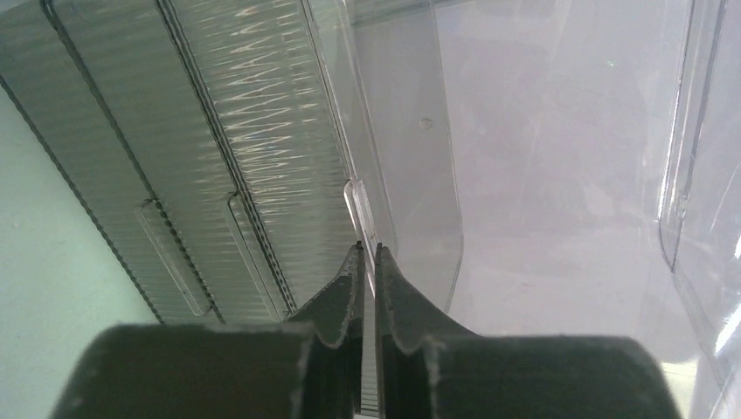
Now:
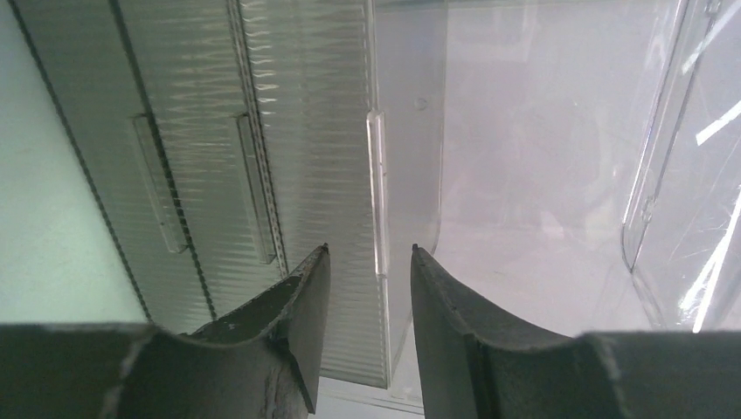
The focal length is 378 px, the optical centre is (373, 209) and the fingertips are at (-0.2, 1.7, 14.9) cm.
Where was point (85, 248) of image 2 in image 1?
[125, 317]
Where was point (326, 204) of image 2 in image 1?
[325, 265]
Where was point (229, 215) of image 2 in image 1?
[240, 281]
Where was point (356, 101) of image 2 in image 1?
[335, 173]
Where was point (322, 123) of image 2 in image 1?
[307, 195]
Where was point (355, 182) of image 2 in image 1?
[345, 242]
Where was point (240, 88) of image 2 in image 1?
[227, 171]
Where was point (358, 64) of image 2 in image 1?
[330, 139]
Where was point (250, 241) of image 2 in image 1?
[262, 302]
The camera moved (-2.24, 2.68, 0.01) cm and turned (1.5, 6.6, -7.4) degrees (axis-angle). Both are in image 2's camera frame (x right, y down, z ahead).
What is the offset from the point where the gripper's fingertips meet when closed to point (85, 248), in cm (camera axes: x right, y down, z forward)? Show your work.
Match in image 1: (125, 317)
Lens distortion: small
With the camera's turn undone = (125, 317) rotated by (-1.5, -6.6, 7.4) degrees = (41, 299)
Parallax in y = 299 - 248 = 51 px
Pixels from centre = 299 - 209 = 90 px
Depth = (focal length × move down - pixels from centre × move ahead) / parallax = (378 × 2.68 - 90 × 0.01) / 51 = (1013.04 - 0.9) / 51 = 1012.14 / 51 = 19.8 cm
Right of the camera ≈ -15.3 cm
Down from the camera ≈ 2.0 cm
From the fingertips = (right, down, depth) - fingertips = (-15.3, 2.0, 19.8) - (-0.2, 1.7, 14.9) = (-15.1, 0.3, 4.9) cm
Would the fingertips close on that exact spot? no
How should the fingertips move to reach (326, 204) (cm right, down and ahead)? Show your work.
Match in image 1: (325, 265)
Lens distortion: small
With the camera's turn undone = (325, 265) rotated by (-1.5, -6.6, 7.4) degrees = (272, 267)
Parallax in y = 267 - 204 = 63 px
Pixels from centre = 267 - 209 = 58 px
Depth = (focal length × move down - pixels from centre × move ahead) / parallax = (378 × 2.68 - 58 × 0.01) / 63 = (1013.04 - 0.58) / 63 = 1012.46 / 63 = 16.1 cm
Right of the camera = (x - centre x) × depth / focal length = (326 - 373) × 16.1 / 378 = -2.0 cm
Down from the camera = (y - centre y) × depth / focal length = (204 - 209) × 16.1 / 378 = -0.2 cm
From the fingertips = (right, down, depth) - fingertips = (-2.0, -0.2, 16.1) - (-0.2, 1.7, 14.9) = (-1.8, -1.9, 1.2) cm
Would the fingertips close on that exact spot? no
